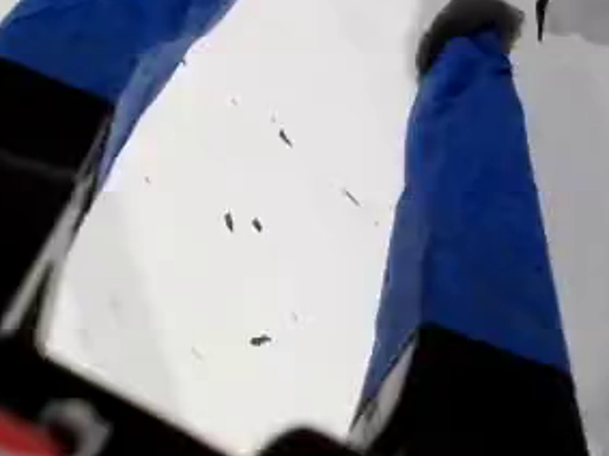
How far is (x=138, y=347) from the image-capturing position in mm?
292

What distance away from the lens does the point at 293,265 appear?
236 mm

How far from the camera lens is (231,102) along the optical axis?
0.757ft

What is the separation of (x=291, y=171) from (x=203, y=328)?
0.061 meters

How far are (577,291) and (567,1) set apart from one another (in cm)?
5.2

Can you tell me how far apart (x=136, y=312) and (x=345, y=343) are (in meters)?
0.076

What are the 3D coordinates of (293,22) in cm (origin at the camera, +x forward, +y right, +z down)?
(20.9, -0.2, -4.1)

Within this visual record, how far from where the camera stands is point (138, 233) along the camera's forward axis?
0.896 feet

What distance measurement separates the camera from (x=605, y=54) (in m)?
0.162

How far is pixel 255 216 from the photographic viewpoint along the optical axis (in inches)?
9.41

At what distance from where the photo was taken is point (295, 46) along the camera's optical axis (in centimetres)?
21.1

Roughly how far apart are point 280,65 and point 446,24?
0.148ft

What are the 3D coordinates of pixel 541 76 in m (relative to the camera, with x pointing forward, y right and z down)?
(0.172, 0.039, -0.025)

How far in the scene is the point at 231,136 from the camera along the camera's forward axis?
0.771ft

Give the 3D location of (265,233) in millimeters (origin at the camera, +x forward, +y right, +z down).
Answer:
(239, -9, 1)

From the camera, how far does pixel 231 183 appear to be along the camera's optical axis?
24.1 centimetres
